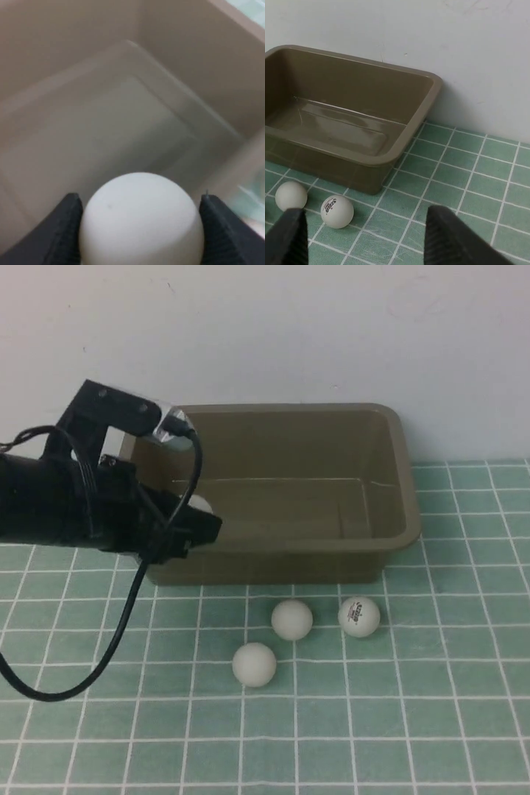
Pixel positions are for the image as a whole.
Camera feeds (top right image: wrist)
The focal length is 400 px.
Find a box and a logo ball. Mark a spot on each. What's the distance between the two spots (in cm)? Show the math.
Box: at (326, 150), depth ≈ 48.2 cm
Logo ball: at (337, 211), depth ≈ 47.8 cm
Gap in the image plane ≈ 7.4 cm
Depth gap = 48.2 - 47.8 = 0.4 cm
Distance = sqrt(gap in the image plane^2 + depth gap^2) = sqrt(7.4^2 + 0.4^2) = 7.4 cm
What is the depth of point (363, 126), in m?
0.66
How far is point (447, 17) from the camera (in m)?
0.55
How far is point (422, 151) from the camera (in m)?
0.61
